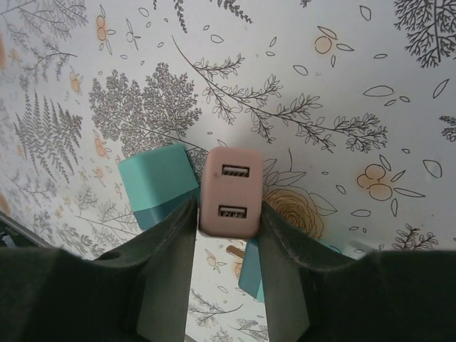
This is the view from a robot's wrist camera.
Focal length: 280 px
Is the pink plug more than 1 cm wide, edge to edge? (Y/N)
Y
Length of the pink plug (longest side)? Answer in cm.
about 4.0 cm
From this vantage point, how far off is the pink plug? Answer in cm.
about 12.5 cm
